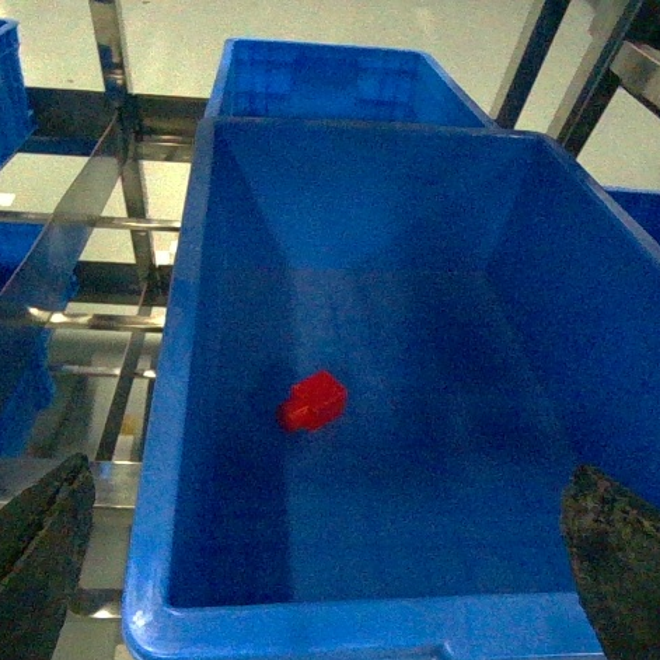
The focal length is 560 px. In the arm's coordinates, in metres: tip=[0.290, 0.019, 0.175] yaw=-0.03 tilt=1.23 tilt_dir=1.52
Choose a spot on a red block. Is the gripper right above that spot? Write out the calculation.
Red block: at (314, 398)
Spot straight below the gripper: (283, 642)
Error right in the image ≈ 0.034 m
Error up in the image ≈ 0.222 m
Image right, in the arm's axes = (cos(yaw), sin(yaw)) = (cos(-0.03), sin(-0.03)) = (1.000, -0.030)
Image up, in the arm's axes = (-sin(yaw), cos(yaw)) = (0.030, 1.000)
Move = error right · image right + error up · image up = 0.034 · (1.000, -0.030) + 0.222 · (0.030, 1.000) = (0.041, 0.221) m
New position = tip + move = (0.290, 0.019) + (0.041, 0.221) = (0.331, 0.240) m
Distance to move = √(0.041² + 0.221²) = 0.225 m
Lined up (within 0.02 m)? 0.225 ≥ 0.02, so no
